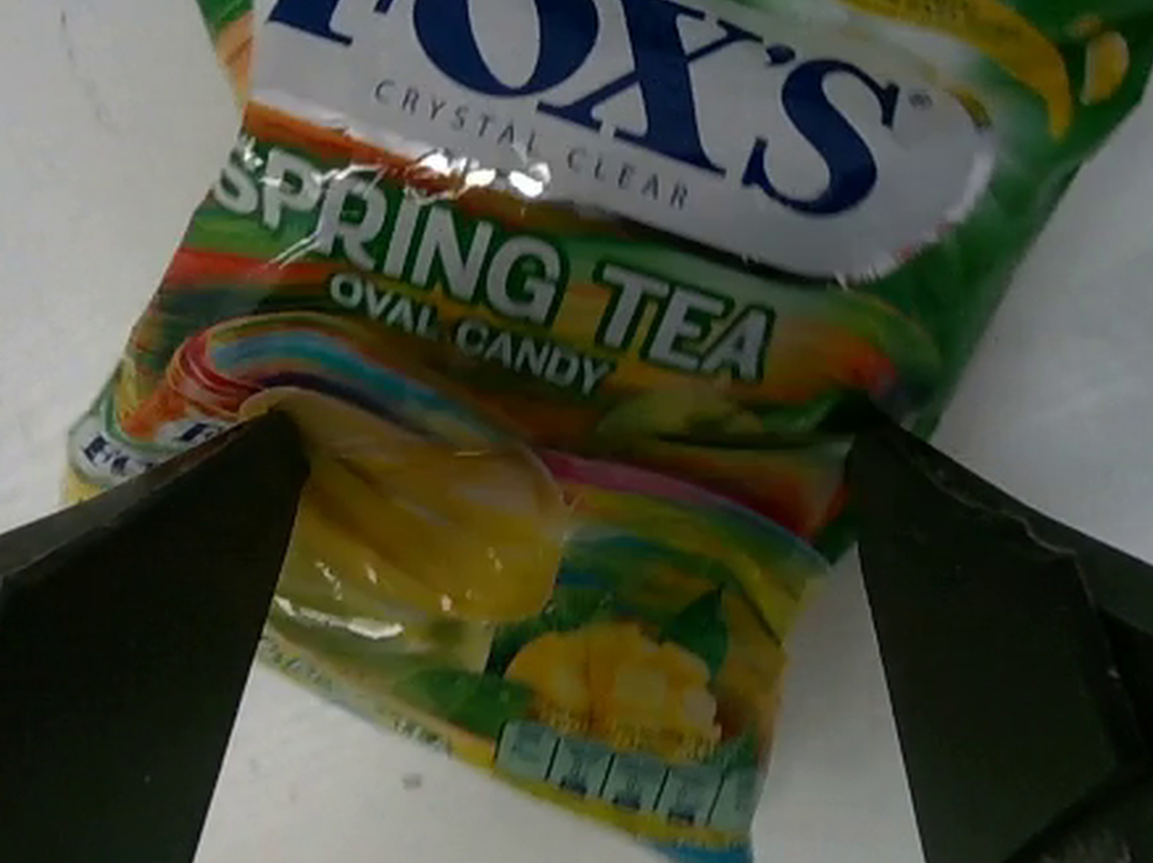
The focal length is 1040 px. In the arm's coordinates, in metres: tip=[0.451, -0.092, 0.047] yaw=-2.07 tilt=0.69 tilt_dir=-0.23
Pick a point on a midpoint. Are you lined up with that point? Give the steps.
Midpoint: pixel (564, 606)
Going straight down, the gripper lands at: (573, 446)
Gap right in the image ≈ 0.002 m
Gap up in the image ≈ -0.018 m
Image right, in the arm's axes = (cos(yaw), sin(yaw)) = (cos(-2.07), sin(-2.07)) = (-0.479, -0.878)
Image up, in the arm's axes = (-sin(yaw), cos(yaw)) = (0.878, -0.479)
Move = gap right × image right + gap up × image up = 0.002 × (-0.479, -0.878) + (-0.018) × (0.878, -0.479) = (-0.017, 0.007) m
New position = tip + move = (0.451, -0.092) + (-0.017, 0.007) = (0.434, -0.085) m
Length of the move = √((-0.017)² + 0.007²) = 0.018 m
Lined up (within 0.02 m)? 0.018 < 0.02, so yes
